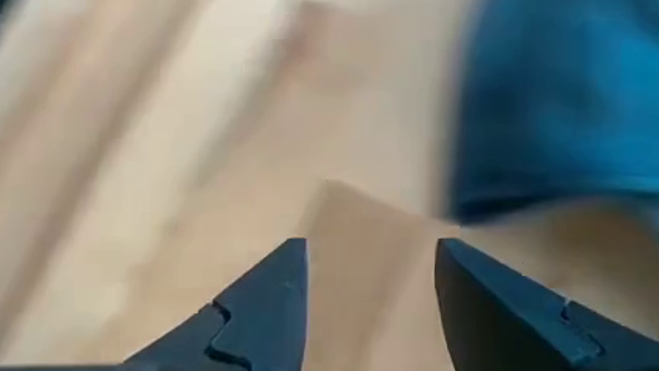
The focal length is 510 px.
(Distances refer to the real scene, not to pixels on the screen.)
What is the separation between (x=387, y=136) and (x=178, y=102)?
0.289 feet

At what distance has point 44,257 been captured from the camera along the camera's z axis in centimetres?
20.8

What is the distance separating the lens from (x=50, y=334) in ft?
0.66

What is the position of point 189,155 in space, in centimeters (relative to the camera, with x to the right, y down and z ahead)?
(-5.6, -1.2, 20.1)

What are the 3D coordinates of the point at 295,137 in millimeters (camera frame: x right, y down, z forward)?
(-13, -18, 191)

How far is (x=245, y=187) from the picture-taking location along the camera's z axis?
192 millimetres

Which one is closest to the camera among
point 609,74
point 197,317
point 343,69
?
point 197,317

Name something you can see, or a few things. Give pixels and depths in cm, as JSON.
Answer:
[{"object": "hat", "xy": [648, 61], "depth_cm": 15.5}]

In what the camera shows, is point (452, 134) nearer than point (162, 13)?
Yes

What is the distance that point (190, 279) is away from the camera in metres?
0.19

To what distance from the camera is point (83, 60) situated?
0.22 m

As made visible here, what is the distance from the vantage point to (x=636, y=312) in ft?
0.50

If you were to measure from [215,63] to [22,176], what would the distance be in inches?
3.91

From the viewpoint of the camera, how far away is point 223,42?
20.8cm

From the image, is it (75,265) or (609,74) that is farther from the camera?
(75,265)

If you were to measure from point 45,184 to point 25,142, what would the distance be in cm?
2.4

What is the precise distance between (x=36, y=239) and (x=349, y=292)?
0.443 feet

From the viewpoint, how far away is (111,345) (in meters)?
0.19
